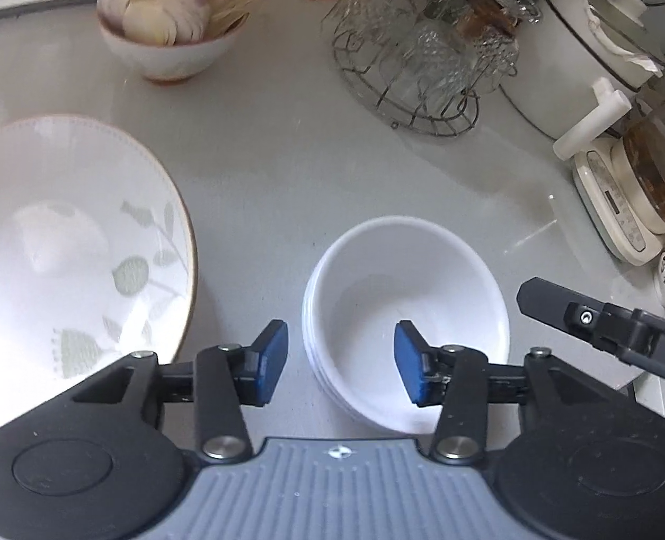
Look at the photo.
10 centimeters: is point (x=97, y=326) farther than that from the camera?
Yes.
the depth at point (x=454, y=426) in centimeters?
It's roughly 6.8 centimeters from the lens.
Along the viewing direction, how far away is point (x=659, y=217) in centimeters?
Somewhere near 36.7 centimeters.
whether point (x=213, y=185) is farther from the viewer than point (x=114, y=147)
Yes.
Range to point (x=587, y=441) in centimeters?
The camera is 5.6 centimeters from point (x=587, y=441).
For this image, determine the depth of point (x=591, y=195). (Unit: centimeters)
Somewhere near 37.3 centimeters.
